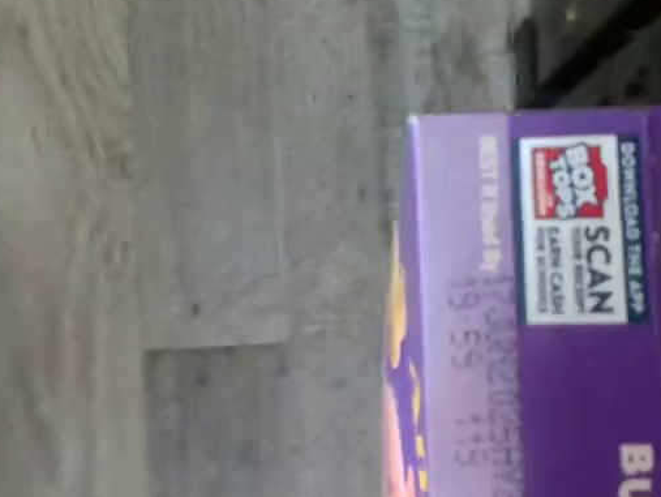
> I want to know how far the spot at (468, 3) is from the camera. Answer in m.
It's roughly 0.479 m from the lens.
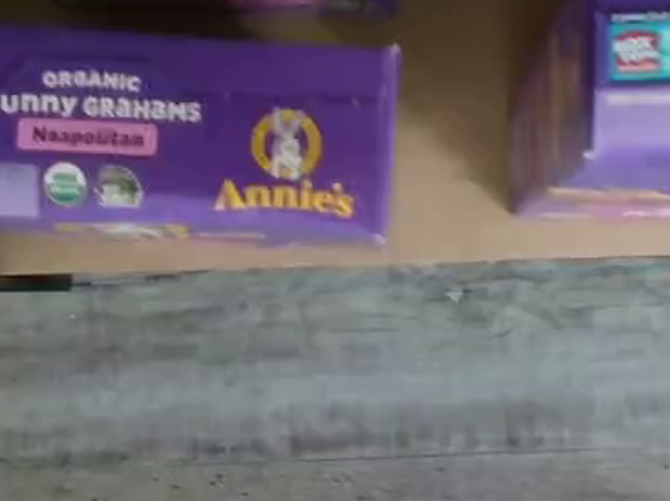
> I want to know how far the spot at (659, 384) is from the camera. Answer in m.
It's roughly 0.506 m from the lens.
